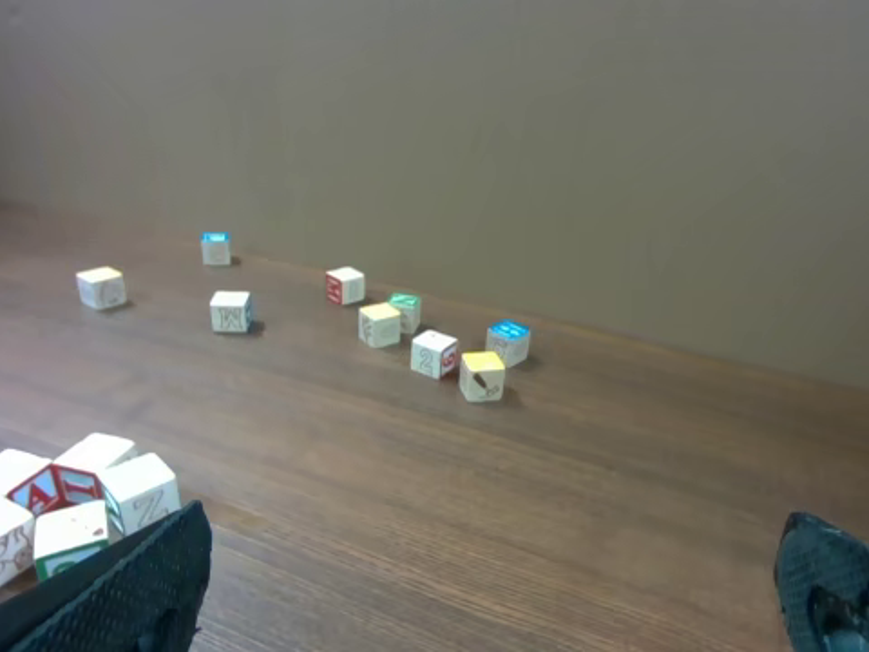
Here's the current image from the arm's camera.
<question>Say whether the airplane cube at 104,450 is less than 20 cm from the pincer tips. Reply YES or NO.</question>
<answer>NO.</answer>
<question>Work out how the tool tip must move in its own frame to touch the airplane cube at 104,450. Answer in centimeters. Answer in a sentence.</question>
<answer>Using the gripper's own axes, the move from the fingertips to the airplane cube at 104,450 is 22.7 cm to the left, 13.5 cm down and 20.3 cm forward.</answer>
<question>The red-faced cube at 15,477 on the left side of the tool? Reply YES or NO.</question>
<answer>YES.</answer>
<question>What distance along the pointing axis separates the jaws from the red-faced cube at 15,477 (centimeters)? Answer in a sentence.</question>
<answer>Along the gripper's pointing direction, the red-faced cube at 15,477 lies ahead of the fingertips by 17.5 cm.</answer>
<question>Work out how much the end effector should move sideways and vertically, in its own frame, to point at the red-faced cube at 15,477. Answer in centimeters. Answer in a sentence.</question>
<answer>To center the red-faced cube at 15,477 on the tool axis, the gripper moves 25.7 cm to the left and 13.3 cm down.</answer>
